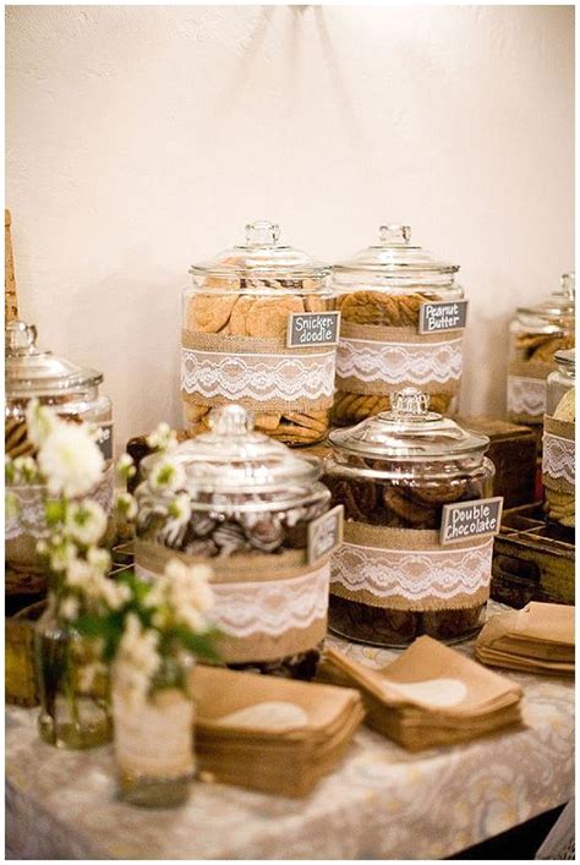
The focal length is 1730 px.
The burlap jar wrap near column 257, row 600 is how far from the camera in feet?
Roughly 5.3 ft.
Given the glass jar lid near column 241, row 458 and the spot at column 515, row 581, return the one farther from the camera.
The spot at column 515, row 581.
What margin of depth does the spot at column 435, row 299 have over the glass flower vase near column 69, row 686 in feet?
Roughly 1.6 ft.
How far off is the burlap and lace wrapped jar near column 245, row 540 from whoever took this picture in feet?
Roughly 5.3 ft.
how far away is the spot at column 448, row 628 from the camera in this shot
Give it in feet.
Roughly 6.1 ft.
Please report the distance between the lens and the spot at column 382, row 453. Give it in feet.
Roughly 5.9 ft.
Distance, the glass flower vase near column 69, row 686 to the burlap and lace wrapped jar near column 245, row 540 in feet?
Roughly 0.7 ft.
